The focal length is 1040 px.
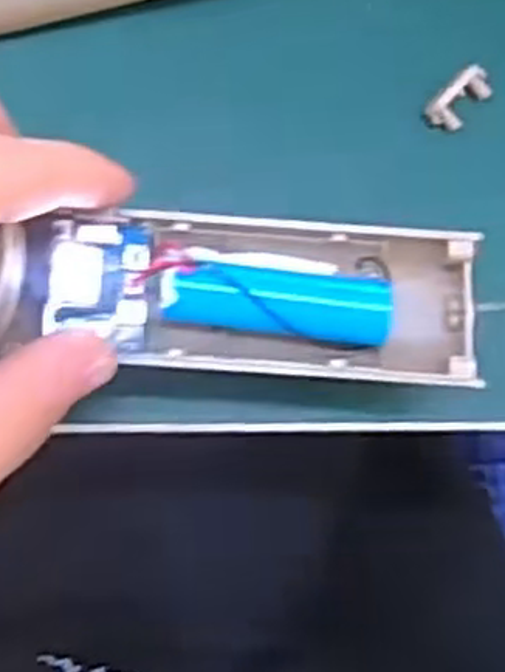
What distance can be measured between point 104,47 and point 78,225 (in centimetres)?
6.7

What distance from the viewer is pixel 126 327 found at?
0.232m

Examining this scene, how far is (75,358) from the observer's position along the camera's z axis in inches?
8.52

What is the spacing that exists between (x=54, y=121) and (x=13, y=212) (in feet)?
0.252

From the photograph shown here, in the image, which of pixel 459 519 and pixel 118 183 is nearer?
pixel 118 183

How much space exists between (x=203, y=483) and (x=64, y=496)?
0.174 ft

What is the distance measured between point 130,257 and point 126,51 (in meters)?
0.073

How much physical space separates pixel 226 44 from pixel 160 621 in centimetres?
21.3

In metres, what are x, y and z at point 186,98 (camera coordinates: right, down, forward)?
(-0.018, -0.065, 0.281)

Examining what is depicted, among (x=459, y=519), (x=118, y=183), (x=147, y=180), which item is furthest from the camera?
(x=459, y=519)

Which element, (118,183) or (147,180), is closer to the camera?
(118,183)

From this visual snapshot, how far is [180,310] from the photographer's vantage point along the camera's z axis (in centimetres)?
22.9

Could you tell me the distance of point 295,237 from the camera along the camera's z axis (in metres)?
0.240

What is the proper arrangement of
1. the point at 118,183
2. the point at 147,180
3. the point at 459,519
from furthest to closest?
the point at 459,519 → the point at 147,180 → the point at 118,183

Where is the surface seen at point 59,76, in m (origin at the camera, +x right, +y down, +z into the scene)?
(-0.051, -0.069, 0.269)

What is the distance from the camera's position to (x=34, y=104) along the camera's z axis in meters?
0.268

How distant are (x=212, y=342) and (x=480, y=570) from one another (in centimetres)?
22.4

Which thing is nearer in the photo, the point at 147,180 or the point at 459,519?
the point at 147,180

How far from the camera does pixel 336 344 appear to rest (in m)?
0.238

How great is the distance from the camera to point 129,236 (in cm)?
23.4

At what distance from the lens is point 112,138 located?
0.277m

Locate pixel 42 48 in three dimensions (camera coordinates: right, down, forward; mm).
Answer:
(-55, -76, 266)

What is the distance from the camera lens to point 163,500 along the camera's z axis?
1.308ft
